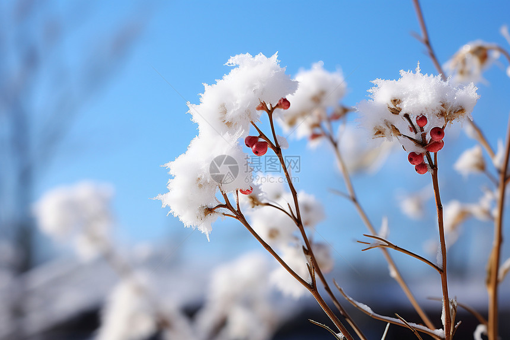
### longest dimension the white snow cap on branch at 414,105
~0.06 m.

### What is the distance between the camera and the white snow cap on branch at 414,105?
~0.22 m.

